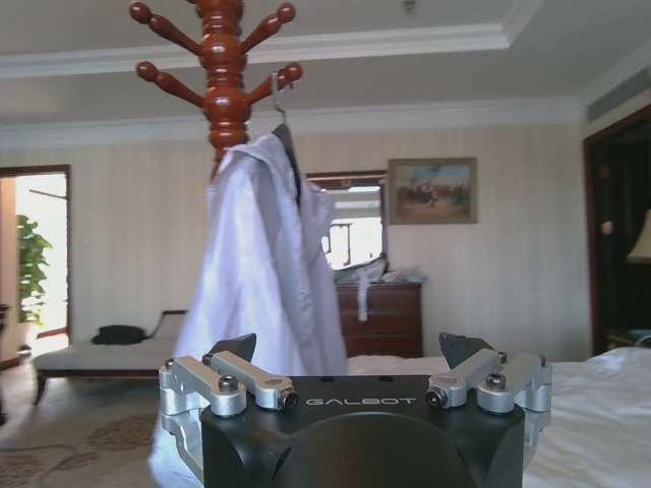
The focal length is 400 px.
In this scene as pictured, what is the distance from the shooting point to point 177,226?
3.906 m

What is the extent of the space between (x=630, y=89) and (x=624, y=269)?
144.9cm

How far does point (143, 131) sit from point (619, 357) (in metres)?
4.160

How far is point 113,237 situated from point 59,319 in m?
1.726

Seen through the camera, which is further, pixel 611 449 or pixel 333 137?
pixel 333 137

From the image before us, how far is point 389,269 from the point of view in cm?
370.9

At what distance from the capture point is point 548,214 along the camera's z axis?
3673 mm

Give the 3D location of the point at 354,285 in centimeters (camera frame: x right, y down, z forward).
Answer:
(21.8, 28.9, 327.4)

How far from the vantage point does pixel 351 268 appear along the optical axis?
10.996ft

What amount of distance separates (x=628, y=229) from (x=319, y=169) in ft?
8.994

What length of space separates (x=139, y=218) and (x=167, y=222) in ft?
0.940

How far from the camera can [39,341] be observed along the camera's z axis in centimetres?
498.6

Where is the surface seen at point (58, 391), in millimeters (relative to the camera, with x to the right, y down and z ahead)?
(-2328, 1230, 3430)

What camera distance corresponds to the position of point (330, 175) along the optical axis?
375.4 cm

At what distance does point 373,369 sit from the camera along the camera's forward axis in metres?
1.643

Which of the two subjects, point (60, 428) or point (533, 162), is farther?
point (533, 162)

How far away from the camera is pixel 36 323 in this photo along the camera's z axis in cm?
500.0

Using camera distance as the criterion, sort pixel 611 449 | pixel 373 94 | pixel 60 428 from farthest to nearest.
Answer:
pixel 373 94
pixel 60 428
pixel 611 449

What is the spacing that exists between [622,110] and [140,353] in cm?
427.7

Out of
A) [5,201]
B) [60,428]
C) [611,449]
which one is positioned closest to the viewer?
[611,449]

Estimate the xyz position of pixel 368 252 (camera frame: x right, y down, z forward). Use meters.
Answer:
(0.381, 0.027, 3.726)

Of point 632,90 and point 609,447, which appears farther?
point 632,90

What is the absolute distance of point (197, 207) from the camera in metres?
3.898
